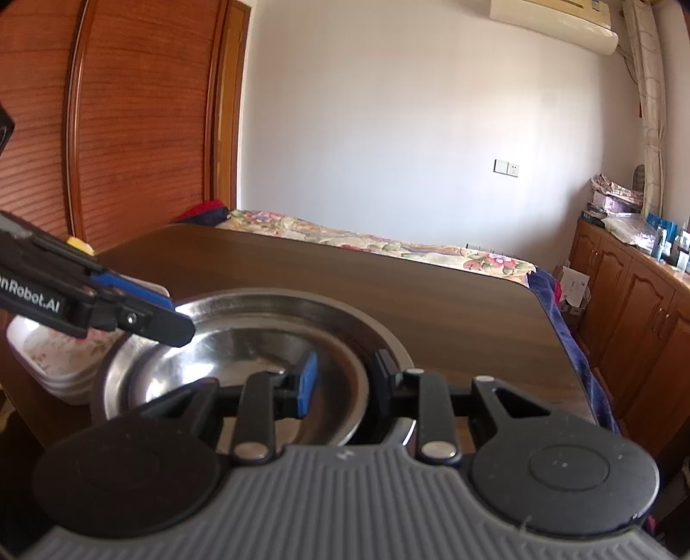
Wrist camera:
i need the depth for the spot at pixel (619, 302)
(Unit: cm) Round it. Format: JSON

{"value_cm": 112}

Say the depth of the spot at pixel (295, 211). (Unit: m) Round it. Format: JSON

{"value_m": 2.32}

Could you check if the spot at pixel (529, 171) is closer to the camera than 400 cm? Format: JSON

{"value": true}

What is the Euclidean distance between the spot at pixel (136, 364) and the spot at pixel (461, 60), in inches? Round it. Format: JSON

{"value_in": 88}

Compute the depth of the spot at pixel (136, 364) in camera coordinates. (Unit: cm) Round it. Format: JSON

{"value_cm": 15}

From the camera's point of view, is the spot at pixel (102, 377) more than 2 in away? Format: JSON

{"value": true}

